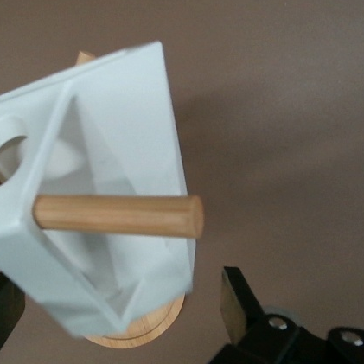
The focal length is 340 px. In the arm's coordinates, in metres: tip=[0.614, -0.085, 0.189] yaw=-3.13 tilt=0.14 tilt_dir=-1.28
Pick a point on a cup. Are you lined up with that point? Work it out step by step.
Cup: pixel (115, 139)
Going straight down, the gripper lands at: (122, 286)
Error right in the image ≈ 0.005 m, after correcting for the viewing angle (in raw pixels, the point is left of the landing spot)
Error up in the image ≈ 0.067 m
Image right, in the arm's axes = (cos(yaw), sin(yaw)) = (cos(-3.13), sin(-3.13)) = (-1.000, -0.012)
Image up, in the arm's axes = (-sin(yaw), cos(yaw)) = (0.012, -1.000)
Move = error right × image right + error up × image up = 0.005 × (-1.000, -0.012) + 0.067 × (0.012, -1.000) = (-0.004, -0.067) m
New position = tip + move = (0.614, -0.085) + (-0.004, -0.067) = (0.610, -0.152) m
Distance to move = √((-0.004)² + (-0.067)²) = 0.067 m
Lined up (within 0.02 m)? 0.067 ≥ 0.02, so no
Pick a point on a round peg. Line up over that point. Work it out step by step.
Round peg: pixel (132, 214)
Going straight down, the gripper lands at: (122, 286)
Error right in the image ≈ 0.013 m
Error up in the image ≈ 0.047 m
Image right, in the arm's axes = (cos(yaw), sin(yaw)) = (cos(-3.13), sin(-3.13)) = (-1.000, -0.012)
Image up, in the arm's axes = (-sin(yaw), cos(yaw)) = (0.012, -1.000)
Move = error right × image right + error up × image up = 0.013 × (-1.000, -0.012) + 0.047 × (0.012, -1.000) = (-0.012, -0.047) m
New position = tip + move = (0.614, -0.085) + (-0.012, -0.047) = (0.602, -0.132) m
Distance to move = √((-0.012)² + (-0.047)²) = 0.049 m
Lined up to begin with (within 0.02 m)? 0.049 ≥ 0.02, so no
